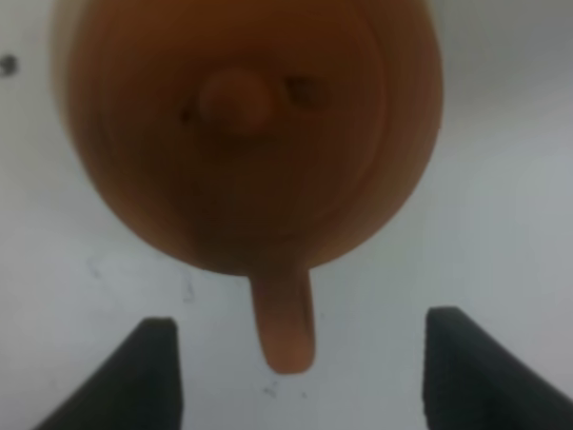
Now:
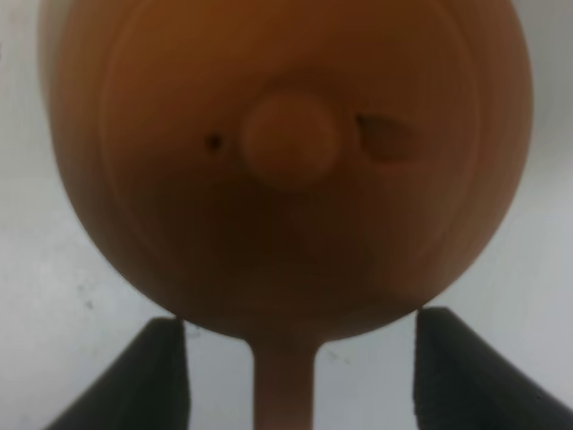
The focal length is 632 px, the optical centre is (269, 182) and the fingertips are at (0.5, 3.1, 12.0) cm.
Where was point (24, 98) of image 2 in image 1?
[41, 102]
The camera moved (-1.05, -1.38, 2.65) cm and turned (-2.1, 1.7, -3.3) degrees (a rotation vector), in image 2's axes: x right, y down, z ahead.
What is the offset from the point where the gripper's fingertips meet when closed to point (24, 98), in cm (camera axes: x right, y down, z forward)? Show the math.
Match in image 1: (41, 102)
Lens distortion: small
Corrected for the turn = (41, 102) rotated by (2.1, -1.7, 3.3) degrees = (24, 64)
Shift in y = 64 - 98 = -34 px
Pixels from centre = 64 - 182 = -118 px
Depth = (focal length * move down - pixels from centre * move ahead) / shift = (632 * (-1.38) - (-118) * 2.65) / (-34) = (-872.16 - (-312.7)) / (-34) = -559.46 / (-34) = 16.5 cm
Right of the camera = (x - centre x) * depth / focal length = (24 - 269) * 16.5 / 632 = -6.4 cm
Down from the camera = (y - centre y) * depth / focal length = (98 - 182) * 16.5 / 632 = -2.2 cm
From the fingertips = (right, down, depth) - fingertips = (-6.4, -2.2, 16.5) - (0.5, 3.1, 12.0) = (-6.9, -5.3, 4.5) cm
Would closing now pinch that exact spot? no
